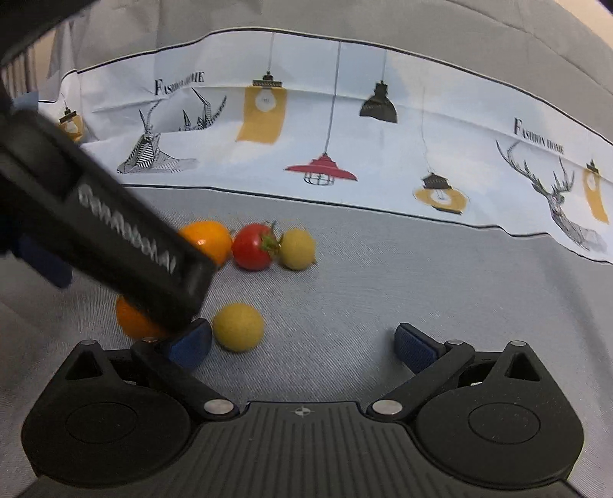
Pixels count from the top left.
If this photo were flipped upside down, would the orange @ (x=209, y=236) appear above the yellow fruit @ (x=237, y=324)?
No
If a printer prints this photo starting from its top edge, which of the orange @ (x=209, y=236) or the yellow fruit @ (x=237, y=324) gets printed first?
The orange
